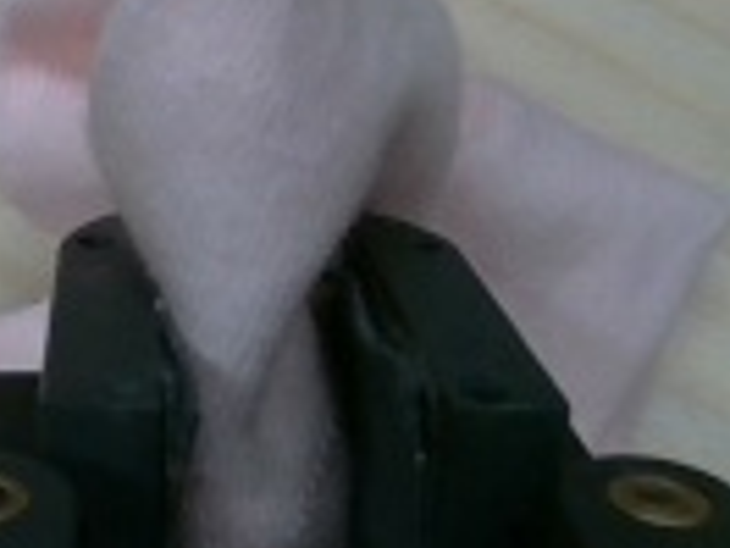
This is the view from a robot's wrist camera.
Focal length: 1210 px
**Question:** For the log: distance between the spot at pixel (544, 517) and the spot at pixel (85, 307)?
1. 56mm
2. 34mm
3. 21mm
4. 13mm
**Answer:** 2.

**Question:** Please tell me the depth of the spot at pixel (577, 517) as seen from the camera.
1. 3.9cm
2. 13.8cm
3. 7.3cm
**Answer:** 3.

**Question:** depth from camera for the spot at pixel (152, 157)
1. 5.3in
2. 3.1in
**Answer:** 2.

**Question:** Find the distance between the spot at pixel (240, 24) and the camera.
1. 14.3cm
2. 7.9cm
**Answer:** 2.

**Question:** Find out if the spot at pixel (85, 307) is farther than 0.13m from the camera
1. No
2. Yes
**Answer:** 1.

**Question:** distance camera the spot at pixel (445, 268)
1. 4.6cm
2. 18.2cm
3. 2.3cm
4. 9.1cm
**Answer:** 4.

